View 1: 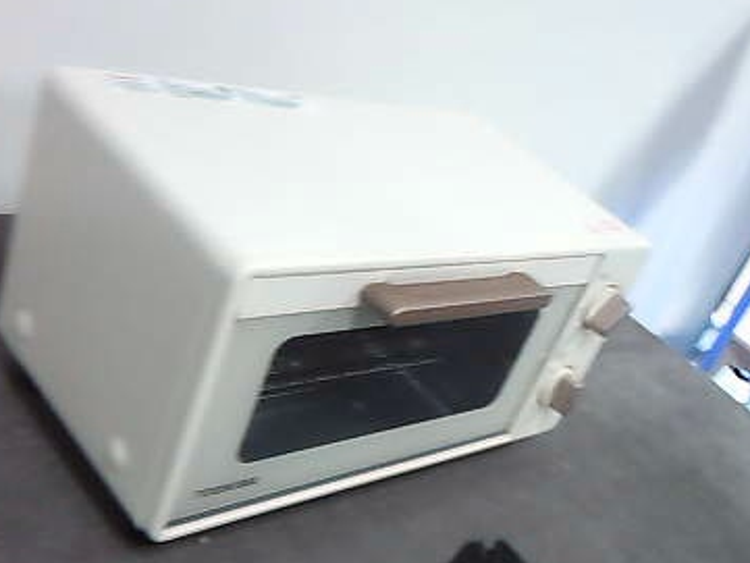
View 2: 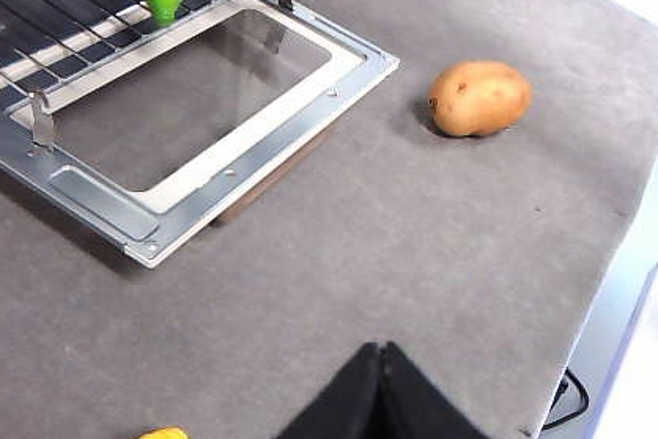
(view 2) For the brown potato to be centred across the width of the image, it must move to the left.
